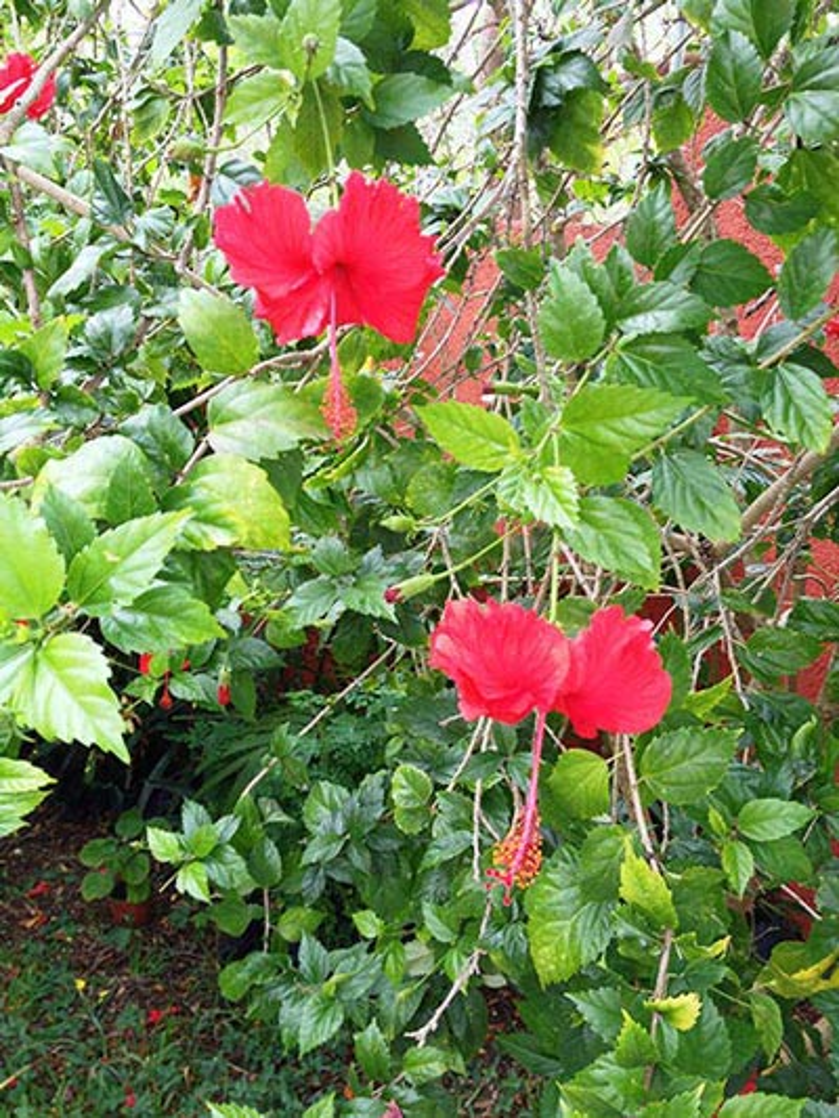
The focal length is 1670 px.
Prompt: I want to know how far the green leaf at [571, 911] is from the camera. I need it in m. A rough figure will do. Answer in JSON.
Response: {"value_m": 0.81}

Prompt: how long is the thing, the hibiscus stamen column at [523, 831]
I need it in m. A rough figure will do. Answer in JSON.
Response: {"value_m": 0.09}

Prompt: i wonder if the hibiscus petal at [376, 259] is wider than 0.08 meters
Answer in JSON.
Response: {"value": false}

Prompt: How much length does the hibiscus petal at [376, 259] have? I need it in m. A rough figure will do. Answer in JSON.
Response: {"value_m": 0.08}

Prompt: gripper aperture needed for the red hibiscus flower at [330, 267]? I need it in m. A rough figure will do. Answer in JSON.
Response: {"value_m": 0.10}

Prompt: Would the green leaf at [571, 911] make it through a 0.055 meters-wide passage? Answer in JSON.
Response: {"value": true}

